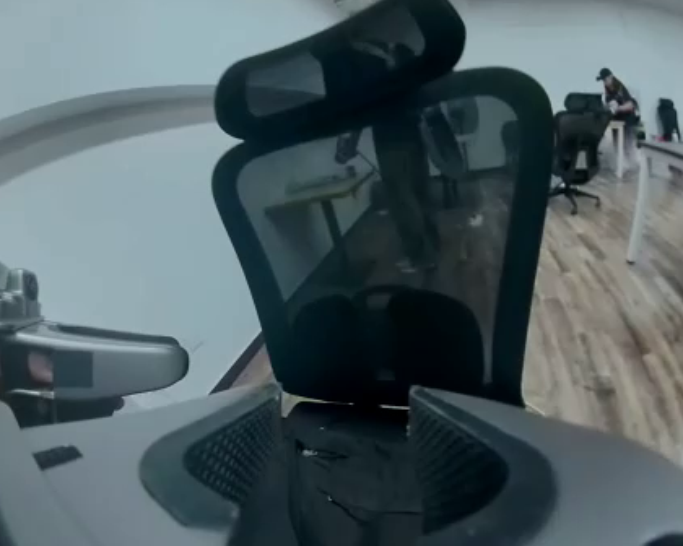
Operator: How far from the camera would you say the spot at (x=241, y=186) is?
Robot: 0.392 m
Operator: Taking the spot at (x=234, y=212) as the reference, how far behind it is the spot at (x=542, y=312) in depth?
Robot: 0.608 m
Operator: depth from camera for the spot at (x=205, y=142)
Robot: 1.092 m
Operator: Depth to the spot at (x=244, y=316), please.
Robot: 1.305 m
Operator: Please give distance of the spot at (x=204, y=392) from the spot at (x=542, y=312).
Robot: 1.719 m
